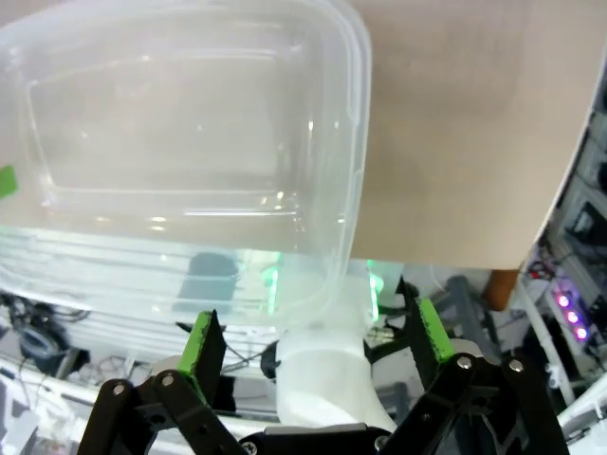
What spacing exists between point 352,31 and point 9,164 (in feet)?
1.166

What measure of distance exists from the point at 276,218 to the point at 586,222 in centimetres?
143.6

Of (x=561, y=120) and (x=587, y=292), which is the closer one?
(x=561, y=120)

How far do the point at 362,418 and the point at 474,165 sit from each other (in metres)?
0.249

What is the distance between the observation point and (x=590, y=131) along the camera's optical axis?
95.9 centimetres

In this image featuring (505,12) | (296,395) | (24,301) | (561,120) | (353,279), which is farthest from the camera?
(24,301)

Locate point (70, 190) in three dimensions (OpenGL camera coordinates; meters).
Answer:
(-0.227, 0.044, -0.281)

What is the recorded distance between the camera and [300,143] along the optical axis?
25.6 cm

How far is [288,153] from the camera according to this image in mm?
261

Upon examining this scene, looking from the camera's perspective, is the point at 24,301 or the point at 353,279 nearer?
the point at 353,279

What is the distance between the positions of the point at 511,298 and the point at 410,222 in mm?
1595

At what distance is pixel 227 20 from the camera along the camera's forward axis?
20.0cm

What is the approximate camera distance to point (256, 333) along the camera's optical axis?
62.1 cm

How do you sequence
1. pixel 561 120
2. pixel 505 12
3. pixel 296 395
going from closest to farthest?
1. pixel 505 12
2. pixel 561 120
3. pixel 296 395

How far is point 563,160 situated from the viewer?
0.250 m

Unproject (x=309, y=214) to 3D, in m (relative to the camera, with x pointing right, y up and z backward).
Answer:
(0.005, 0.017, -0.295)

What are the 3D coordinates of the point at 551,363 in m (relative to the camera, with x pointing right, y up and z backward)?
(0.997, -0.517, -1.064)

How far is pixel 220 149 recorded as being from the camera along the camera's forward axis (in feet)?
0.852

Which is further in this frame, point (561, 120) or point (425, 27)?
point (561, 120)

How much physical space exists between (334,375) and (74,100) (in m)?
0.351

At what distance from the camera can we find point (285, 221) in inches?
11.77

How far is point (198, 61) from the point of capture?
0.217 metres

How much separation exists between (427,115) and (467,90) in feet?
0.124
